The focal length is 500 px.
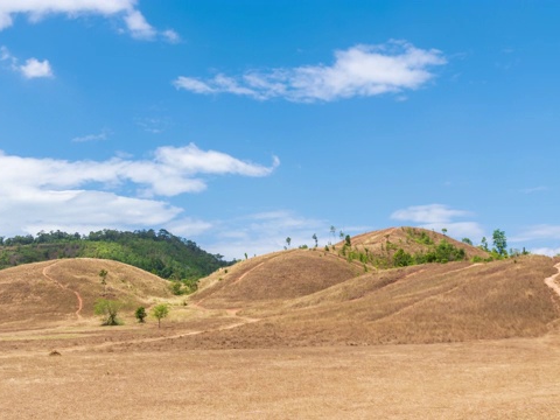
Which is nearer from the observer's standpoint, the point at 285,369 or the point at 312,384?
the point at 312,384

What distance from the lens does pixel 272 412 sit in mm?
24221

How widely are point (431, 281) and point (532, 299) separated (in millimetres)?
18384

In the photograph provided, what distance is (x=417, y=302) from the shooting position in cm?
6542

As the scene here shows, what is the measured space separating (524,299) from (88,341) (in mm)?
52223

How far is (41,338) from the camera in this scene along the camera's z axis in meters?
60.5

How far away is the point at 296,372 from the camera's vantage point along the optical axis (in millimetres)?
35633

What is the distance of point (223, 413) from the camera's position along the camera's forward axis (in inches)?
962

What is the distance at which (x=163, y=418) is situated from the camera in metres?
23.9

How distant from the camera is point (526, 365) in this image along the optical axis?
35558 mm

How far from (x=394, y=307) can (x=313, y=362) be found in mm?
26947

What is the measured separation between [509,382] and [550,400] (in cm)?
612

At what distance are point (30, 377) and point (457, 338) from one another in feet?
132

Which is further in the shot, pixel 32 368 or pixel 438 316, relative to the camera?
pixel 438 316

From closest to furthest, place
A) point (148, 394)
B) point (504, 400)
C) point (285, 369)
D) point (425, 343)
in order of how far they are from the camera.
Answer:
point (504, 400) → point (148, 394) → point (285, 369) → point (425, 343)

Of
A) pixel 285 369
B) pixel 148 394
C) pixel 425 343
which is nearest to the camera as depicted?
pixel 148 394

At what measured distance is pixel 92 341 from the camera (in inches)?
2241

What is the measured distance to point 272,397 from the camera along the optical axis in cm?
2779

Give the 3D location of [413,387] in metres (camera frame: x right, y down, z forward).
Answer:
(7.81, 10.39, 29.10)

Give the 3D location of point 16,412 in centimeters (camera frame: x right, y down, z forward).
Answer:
(-1326, 1023, 2603)

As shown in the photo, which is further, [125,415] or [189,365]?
[189,365]

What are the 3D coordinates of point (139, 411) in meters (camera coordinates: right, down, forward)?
(-7.01, 10.08, 25.53)

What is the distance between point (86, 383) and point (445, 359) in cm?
2673
